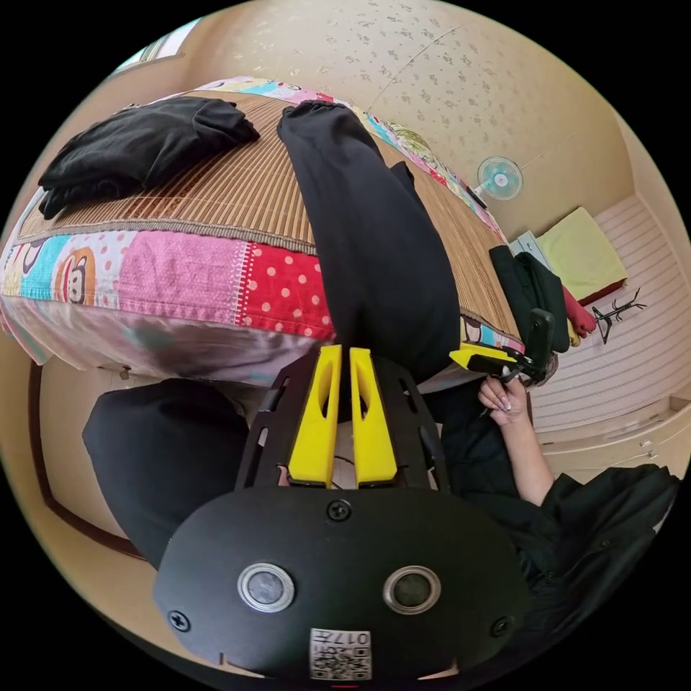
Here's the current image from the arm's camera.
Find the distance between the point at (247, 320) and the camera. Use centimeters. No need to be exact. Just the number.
25

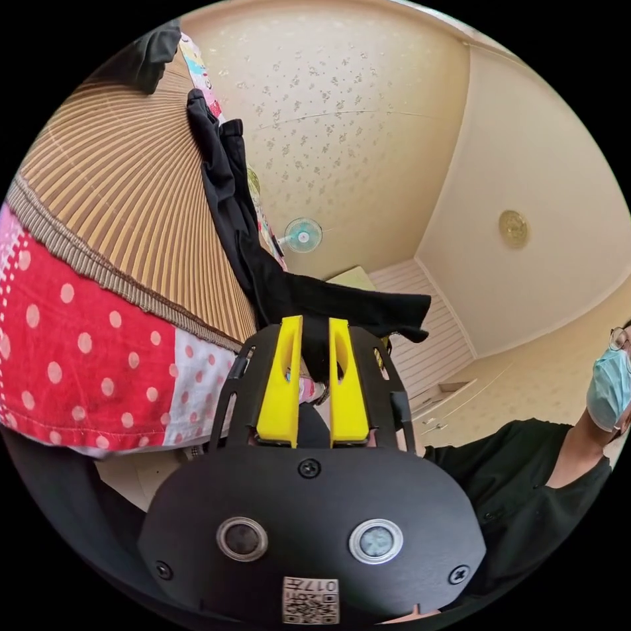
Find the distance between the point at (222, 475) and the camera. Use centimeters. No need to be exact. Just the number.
4

